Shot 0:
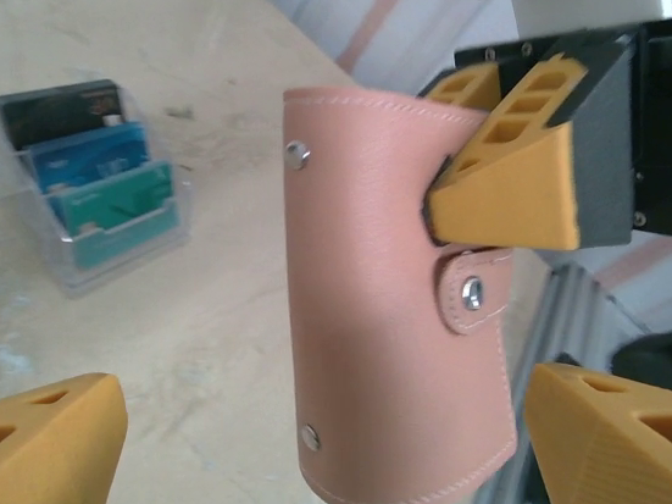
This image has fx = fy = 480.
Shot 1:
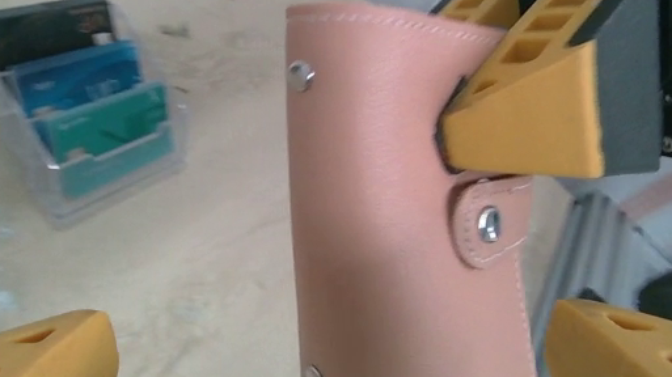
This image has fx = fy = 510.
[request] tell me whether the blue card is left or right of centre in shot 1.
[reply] left
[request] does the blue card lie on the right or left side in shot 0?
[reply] left
